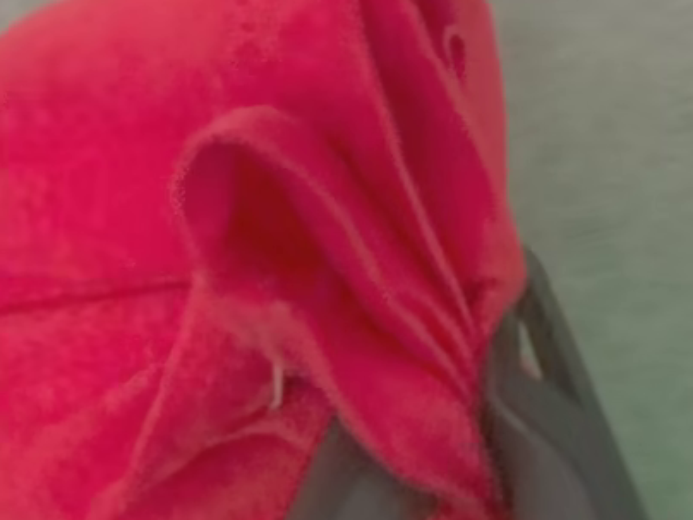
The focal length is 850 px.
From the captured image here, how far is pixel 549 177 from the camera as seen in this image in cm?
15.0

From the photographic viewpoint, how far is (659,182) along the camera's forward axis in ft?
0.474

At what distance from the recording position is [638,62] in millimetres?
146

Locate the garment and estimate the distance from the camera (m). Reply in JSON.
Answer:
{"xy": [4, 333], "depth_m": 0.158}

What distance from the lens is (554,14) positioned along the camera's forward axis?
0.149 m

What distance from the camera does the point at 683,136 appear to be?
0.472ft
